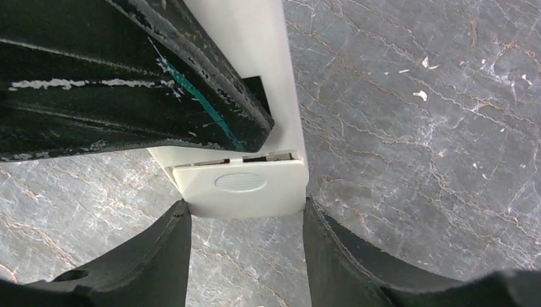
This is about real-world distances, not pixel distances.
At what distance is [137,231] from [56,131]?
20.1cm

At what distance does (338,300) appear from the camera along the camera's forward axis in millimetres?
85

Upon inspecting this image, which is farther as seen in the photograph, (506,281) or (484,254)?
(484,254)

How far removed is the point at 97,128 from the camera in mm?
92

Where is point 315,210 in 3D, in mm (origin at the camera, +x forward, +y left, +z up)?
(126, -16, -20)

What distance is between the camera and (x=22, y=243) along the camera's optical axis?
27.1 centimetres

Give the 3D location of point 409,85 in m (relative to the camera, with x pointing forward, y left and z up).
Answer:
(0.275, -0.105, 0.051)

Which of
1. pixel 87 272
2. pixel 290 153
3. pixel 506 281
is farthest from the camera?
pixel 290 153

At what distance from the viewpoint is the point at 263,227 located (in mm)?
270

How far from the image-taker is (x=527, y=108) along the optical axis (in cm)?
27.3

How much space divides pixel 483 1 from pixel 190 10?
282 mm

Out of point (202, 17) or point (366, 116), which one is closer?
point (202, 17)

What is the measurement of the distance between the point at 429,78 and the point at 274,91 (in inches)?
8.53

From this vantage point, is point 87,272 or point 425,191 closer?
point 87,272

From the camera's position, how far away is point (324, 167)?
272 millimetres

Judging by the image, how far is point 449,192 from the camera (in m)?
0.270

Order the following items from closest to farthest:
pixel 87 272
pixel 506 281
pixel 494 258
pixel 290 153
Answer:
pixel 506 281
pixel 87 272
pixel 290 153
pixel 494 258

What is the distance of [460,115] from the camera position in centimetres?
27.3

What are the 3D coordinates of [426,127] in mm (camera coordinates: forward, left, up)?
(273, -117, 19)

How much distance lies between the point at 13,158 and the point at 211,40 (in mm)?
55

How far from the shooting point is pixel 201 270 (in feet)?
0.879

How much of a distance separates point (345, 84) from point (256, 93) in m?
0.192

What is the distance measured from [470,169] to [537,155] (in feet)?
0.161
